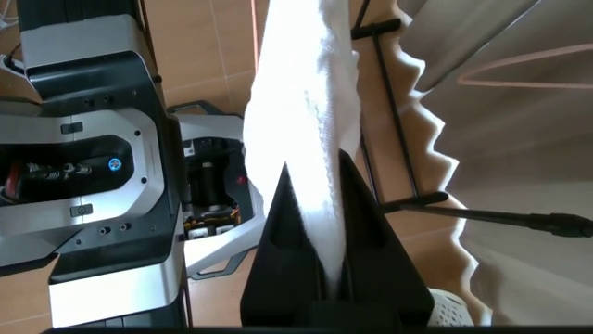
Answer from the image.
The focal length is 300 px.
Q1. Along the viewing direction, how far away is the spot at pixel (91, 43)? No need to be exact. Tell me briefly.
A1. Around 37cm.

Q2. whats closer to the camera the spot at pixel (134, 282) or the spot at pixel (416, 230)
Tell me briefly.
A2. That would be the spot at pixel (134, 282).

Q3. Looking at this photo, what's the depth of the spot at pixel (138, 231)? No need to be exact. Tell me briefly.
A3. 39cm or so.

Q4. What is the Euclidean distance between the spot at pixel (416, 230) and the spot at pixel (234, 224)? No need to be exact. Tell me briefly.
A4. I'd say 72cm.

Q5. Next, the distance between the spot at pixel (205, 124) and the spot at pixel (134, 282). No need to be exact. Tell me briefly.
A5. Around 70cm.

Q6. From the camera, how far is the spot at pixel (435, 239)? No need to be exact. Tell me briefly.
A6. Estimated at 120cm.

